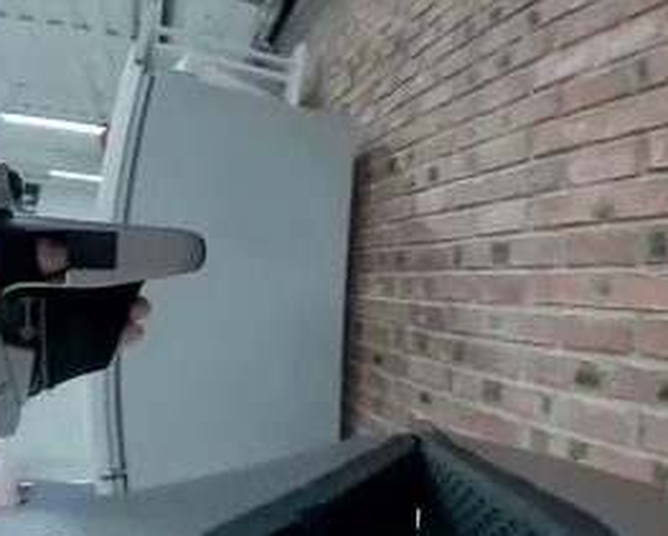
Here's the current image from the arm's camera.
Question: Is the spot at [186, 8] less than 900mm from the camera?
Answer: no

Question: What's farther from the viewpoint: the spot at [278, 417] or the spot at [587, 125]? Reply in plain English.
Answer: That would be the spot at [278, 417].

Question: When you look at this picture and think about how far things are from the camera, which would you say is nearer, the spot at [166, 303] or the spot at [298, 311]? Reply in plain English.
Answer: The spot at [166, 303], by the look of it.

